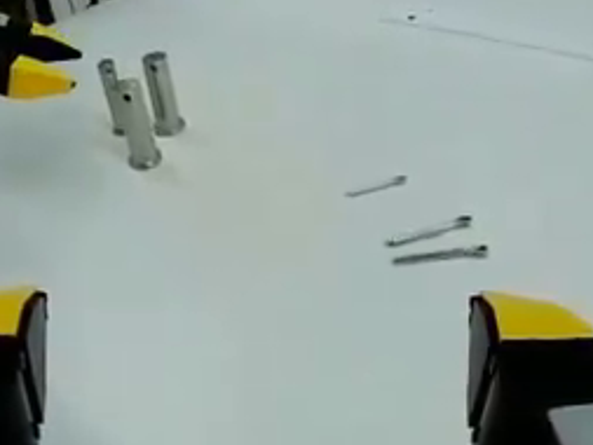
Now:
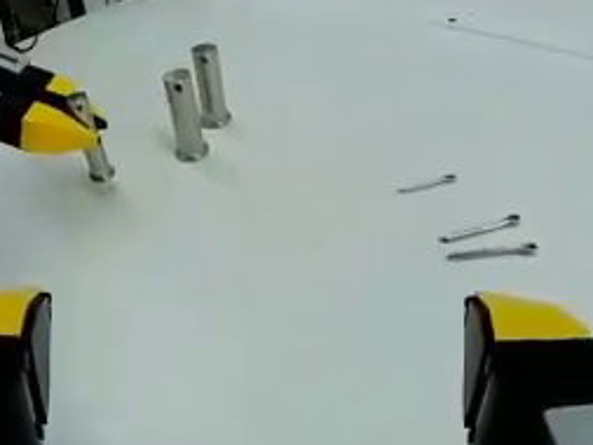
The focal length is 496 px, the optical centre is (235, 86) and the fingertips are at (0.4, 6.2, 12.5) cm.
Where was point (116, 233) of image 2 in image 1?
[83, 235]
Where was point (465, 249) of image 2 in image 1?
[413, 252]
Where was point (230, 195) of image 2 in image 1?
[187, 199]
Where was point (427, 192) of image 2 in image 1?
[376, 195]
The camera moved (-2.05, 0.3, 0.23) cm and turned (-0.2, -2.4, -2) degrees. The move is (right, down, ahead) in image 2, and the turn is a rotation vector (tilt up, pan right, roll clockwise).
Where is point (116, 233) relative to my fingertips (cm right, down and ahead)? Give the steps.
Match in image 1: (83, 235)
Lens distortion: too large to triangulate
Estimated depth ≈ 29.3 cm
Right of the camera ≈ -7.4 cm
Down from the camera ≈ 9.1 cm
From the fingertips = (right, down, depth) - fingertips = (-7.4, 9.1, 29.3) - (0.4, 6.2, 12.5) = (-7.8, 2.9, 16.8) cm
If I closed now, would that point be between the fingertips? no
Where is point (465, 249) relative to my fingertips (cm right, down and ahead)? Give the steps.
Match in image 1: (413, 252)
Lens distortion: too large to triangulate
Estimated depth ≈ 24.0 cm
Right of the camera ≈ 12.6 cm
Down from the camera ≈ 8.9 cm
From the fingertips = (right, down, depth) - fingertips = (12.6, 8.9, 24.0) - (0.4, 6.2, 12.5) = (12.2, 2.7, 11.5) cm
If I closed now, would that point be between the fingertips? no
